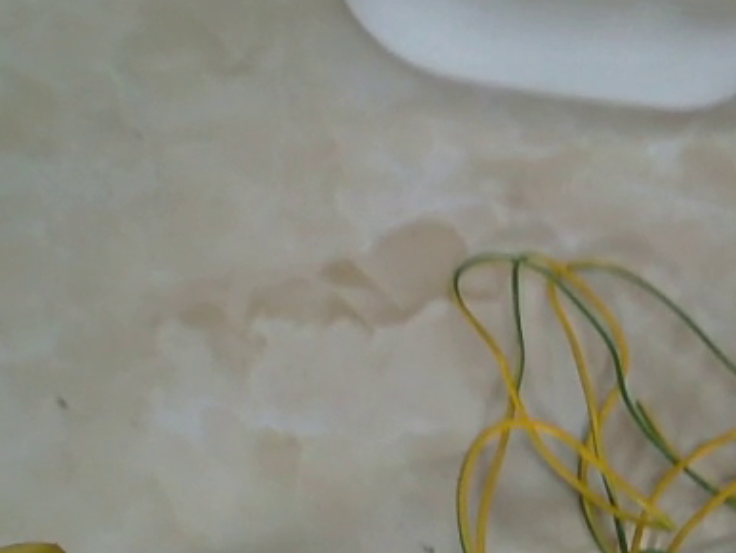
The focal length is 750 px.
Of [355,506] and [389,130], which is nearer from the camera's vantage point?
[355,506]

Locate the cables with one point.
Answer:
(643, 517)

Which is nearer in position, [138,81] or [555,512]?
[555,512]

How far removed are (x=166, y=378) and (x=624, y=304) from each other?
0.397 feet

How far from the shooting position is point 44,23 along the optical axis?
0.216 meters

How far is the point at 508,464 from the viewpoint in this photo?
0.178m

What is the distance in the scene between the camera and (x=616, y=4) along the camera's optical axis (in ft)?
0.592

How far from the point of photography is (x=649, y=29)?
0.620ft

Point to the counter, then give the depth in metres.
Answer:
(128, 231), 0.192 metres

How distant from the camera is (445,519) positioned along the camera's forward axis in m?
0.170

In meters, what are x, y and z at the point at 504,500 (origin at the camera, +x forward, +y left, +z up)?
(0.174, -0.032, -0.053)

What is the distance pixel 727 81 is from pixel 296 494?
6.63 inches

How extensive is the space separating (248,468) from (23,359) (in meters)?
0.056

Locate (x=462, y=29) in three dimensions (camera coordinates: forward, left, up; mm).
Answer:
(199, -25, 65)

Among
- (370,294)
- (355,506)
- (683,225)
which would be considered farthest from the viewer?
(683,225)

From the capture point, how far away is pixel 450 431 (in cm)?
18.0

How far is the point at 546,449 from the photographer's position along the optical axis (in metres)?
0.180

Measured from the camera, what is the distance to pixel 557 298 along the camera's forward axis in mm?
200
